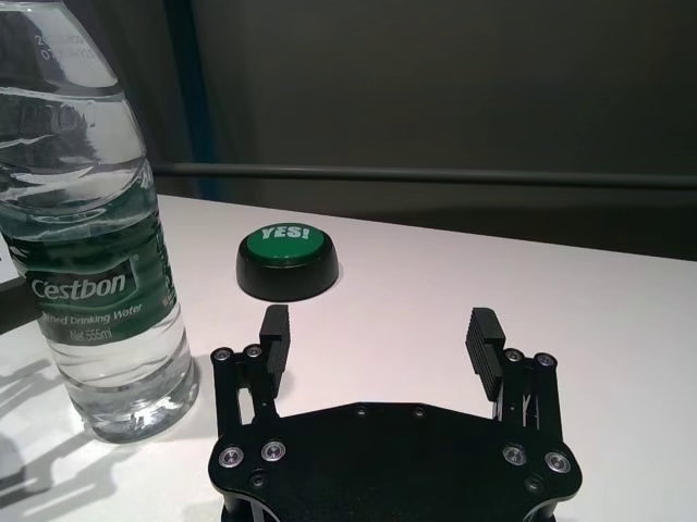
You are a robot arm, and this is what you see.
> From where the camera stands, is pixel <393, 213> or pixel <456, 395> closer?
Closer: pixel <456, 395>
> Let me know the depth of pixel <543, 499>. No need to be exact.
About 9 cm from the camera.
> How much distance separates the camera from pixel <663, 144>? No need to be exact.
Approximately 79 cm.
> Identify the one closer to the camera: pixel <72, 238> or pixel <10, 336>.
The nearer one is pixel <72, 238>.
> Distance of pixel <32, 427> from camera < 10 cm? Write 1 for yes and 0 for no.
0
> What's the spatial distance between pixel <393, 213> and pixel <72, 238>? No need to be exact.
roughly 83 cm
